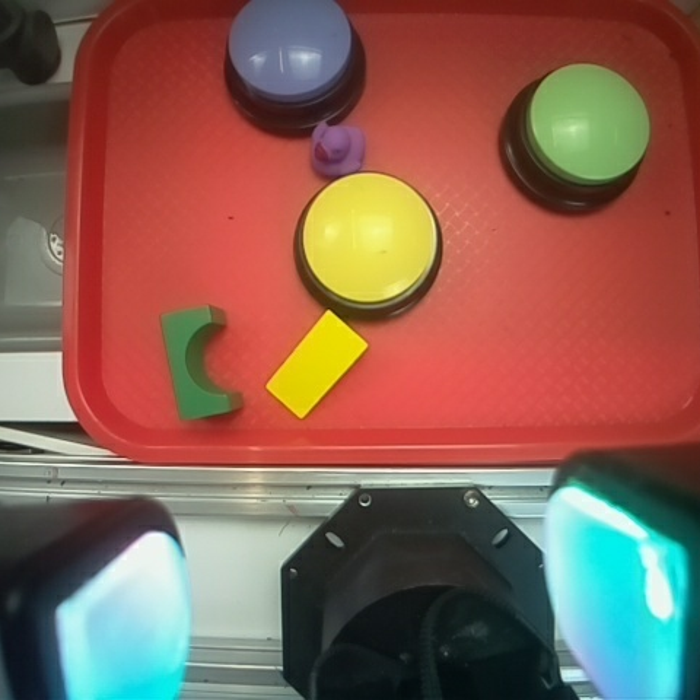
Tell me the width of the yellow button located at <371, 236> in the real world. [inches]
2.9in.
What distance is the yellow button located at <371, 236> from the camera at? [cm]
25.9cm.
